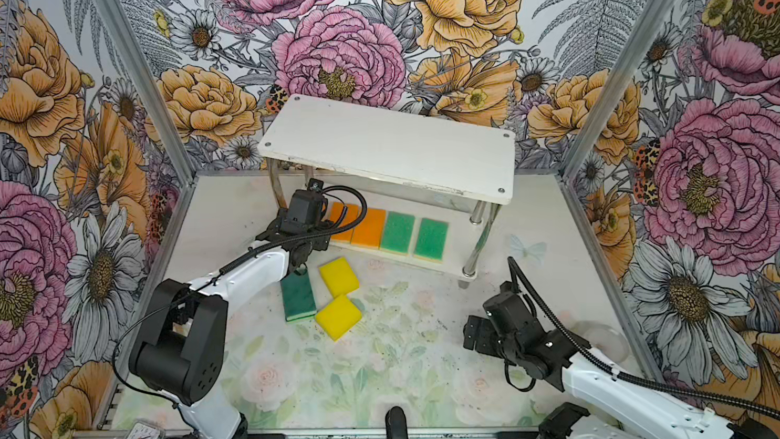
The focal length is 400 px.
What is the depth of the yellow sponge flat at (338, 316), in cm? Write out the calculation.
Edges: (323, 329), (354, 303)
True size ≈ 9.2 cm
Size in pixels = √((354 - 323)² + (329 - 303)²) = 40 px
Depth = focal length × true size / size in pixels = 400 × 9.2 / 40 = 92.0 cm
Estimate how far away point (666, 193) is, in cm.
88.7
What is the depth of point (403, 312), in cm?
94.6
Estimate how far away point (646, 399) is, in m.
0.49
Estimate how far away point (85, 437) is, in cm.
79.6
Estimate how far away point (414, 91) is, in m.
1.08
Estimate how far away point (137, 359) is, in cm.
47.9
